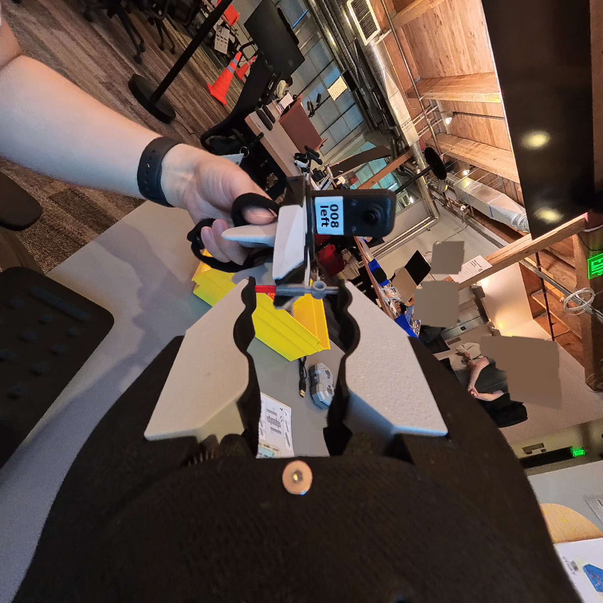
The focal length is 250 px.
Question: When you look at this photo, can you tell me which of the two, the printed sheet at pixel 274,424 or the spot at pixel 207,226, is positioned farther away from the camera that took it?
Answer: printed sheet at pixel 274,424

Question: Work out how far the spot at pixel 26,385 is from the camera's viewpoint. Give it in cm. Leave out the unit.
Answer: 20.4

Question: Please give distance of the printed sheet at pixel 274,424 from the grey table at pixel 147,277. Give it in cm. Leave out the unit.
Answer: 31.2

